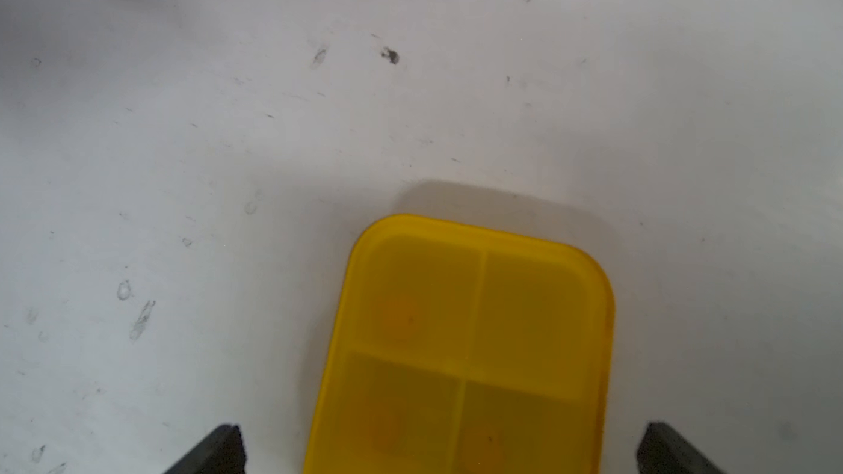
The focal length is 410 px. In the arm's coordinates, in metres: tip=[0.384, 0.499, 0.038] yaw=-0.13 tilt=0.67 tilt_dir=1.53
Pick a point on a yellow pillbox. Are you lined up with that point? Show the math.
Yellow pillbox: pixel (475, 334)
Spot straight below the gripper: (446, 439)
Gap right in the picture ≈ 0.007 m
Gap up in the picture ≈ 0.023 m
Picture right, in the arm's axes = (cos(yaw), sin(yaw)) = (cos(-0.13), sin(-0.13)) = (0.992, -0.130)
Picture up, in the arm's axes = (-sin(yaw), cos(yaw)) = (0.130, 0.992)
Move = gap right × picture right + gap up × picture up = 0.007 × (0.992, -0.130) + 0.023 × (0.130, 0.992) = (0.010, 0.022) m
Goal = tip + move = (0.384, 0.499) + (0.010, 0.022) = (0.394, 0.521) m
Distance to move = √(0.010² + 0.022²) = 0.024 m
Lined up (within 0.02 m)? 0.024 ≥ 0.02, so no
